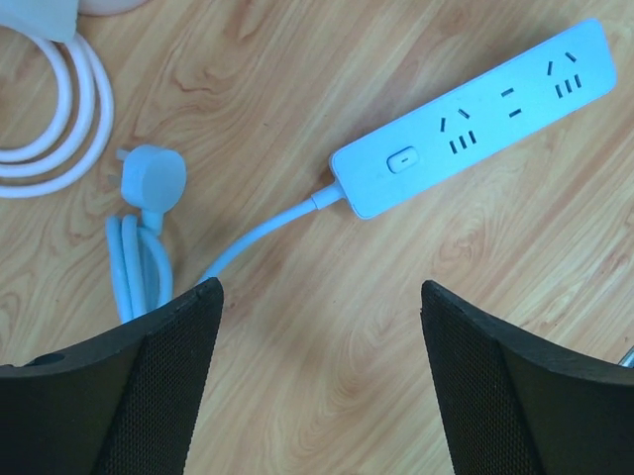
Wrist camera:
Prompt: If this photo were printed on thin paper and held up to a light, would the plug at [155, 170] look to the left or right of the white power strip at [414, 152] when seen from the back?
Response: Right.

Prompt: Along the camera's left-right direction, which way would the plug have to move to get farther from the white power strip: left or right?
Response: Left.

